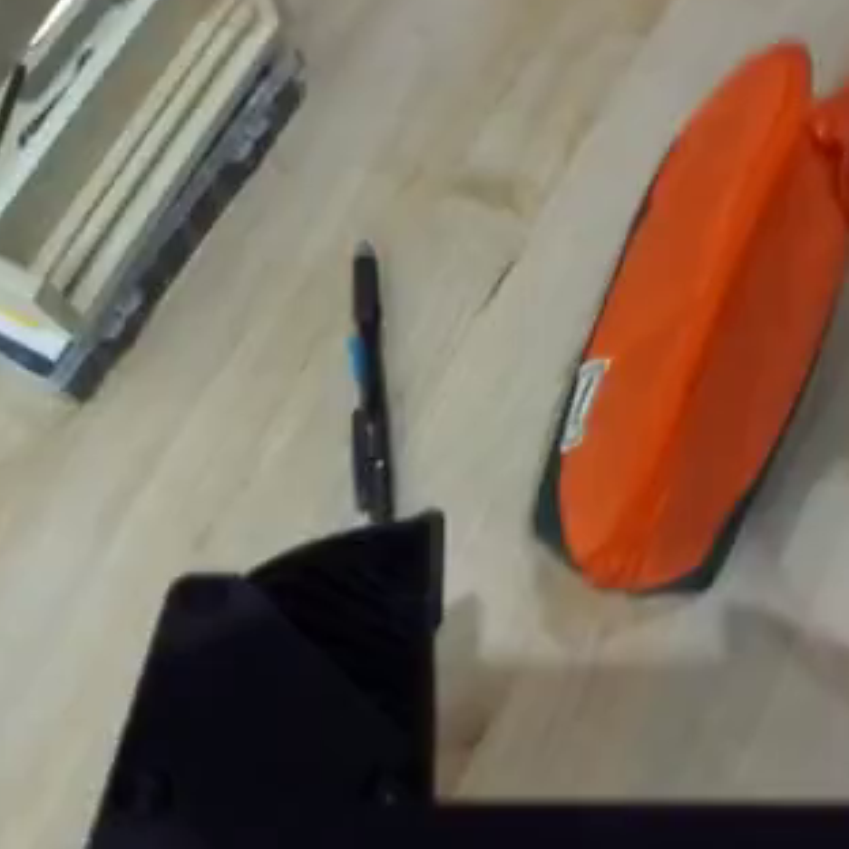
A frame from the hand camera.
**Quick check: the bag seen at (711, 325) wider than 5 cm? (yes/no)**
yes

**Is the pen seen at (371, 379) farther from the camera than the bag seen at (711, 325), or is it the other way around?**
pen

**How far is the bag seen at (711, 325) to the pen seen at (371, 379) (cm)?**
15.6

